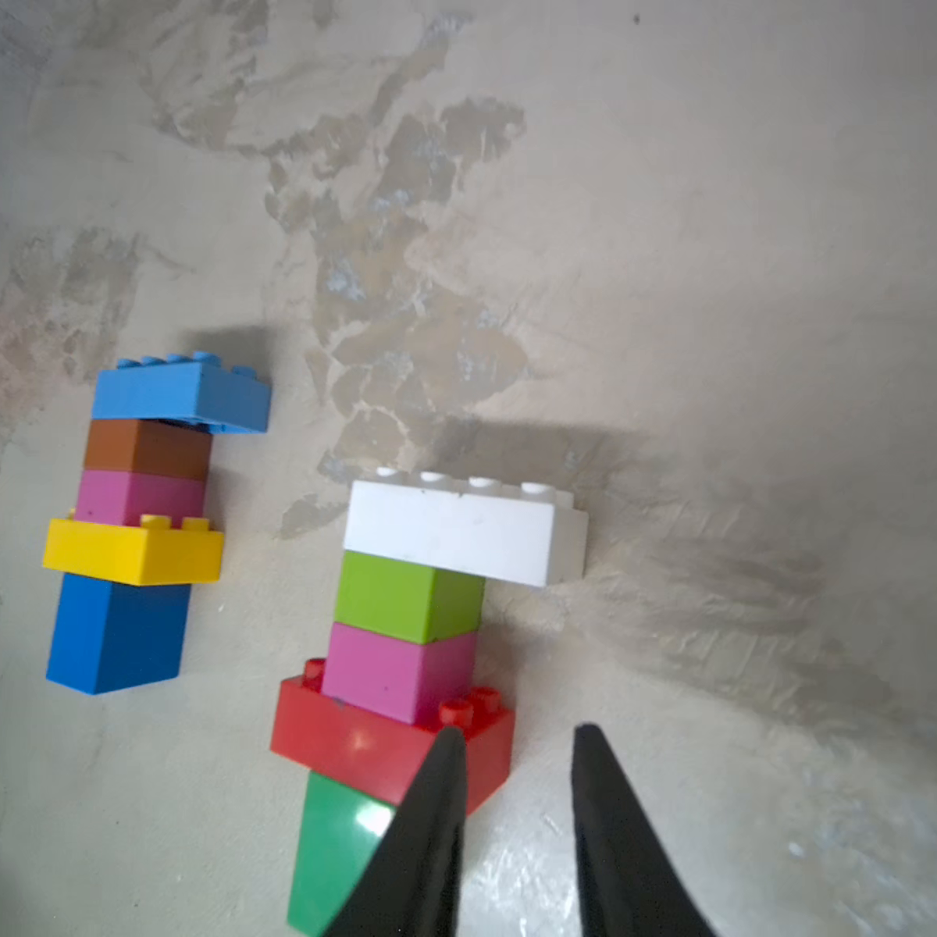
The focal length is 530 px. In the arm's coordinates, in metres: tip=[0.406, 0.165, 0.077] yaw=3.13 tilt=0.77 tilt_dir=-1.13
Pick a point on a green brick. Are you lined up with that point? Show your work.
Green brick: at (337, 853)
Going straight down, the gripper lands at: (606, 701)
Error right in the picture ≈ -0.070 m
Error up in the picture ≈ -0.038 m
Picture right, in the arm's axes = (cos(yaw), sin(yaw)) = (cos(3.13), sin(3.13)) = (-1.000, 0.012)
Picture up, in the arm's axes = (-sin(yaw), cos(yaw)) = (-0.012, -1.000)
Move = error right × picture right + error up × picture up = -0.070 × (-1.000, 0.012) + (-0.038) × (-0.012, -1.000) = (0.070, 0.037) m
Goal = tip + move = (0.406, 0.165) + (0.070, 0.037) = (0.476, 0.202) m
Length of the move = √(0.070² + 0.037²) = 0.079 m
Lined up (within 0.02 m)? 0.079 ≥ 0.02, so no
